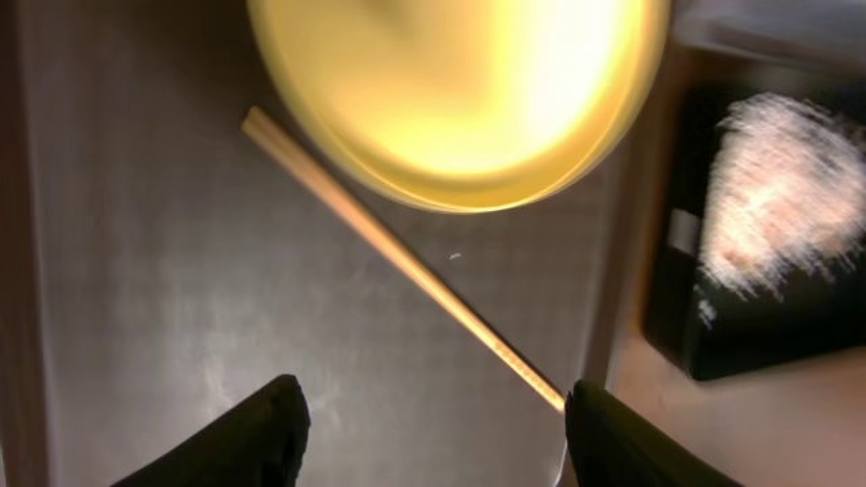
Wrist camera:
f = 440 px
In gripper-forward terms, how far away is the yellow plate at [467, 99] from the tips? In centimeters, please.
approximately 15.0 cm
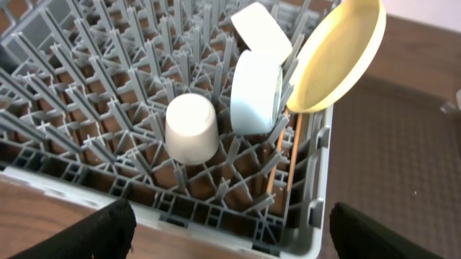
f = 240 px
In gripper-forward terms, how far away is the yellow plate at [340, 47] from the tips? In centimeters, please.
approximately 29.8 cm
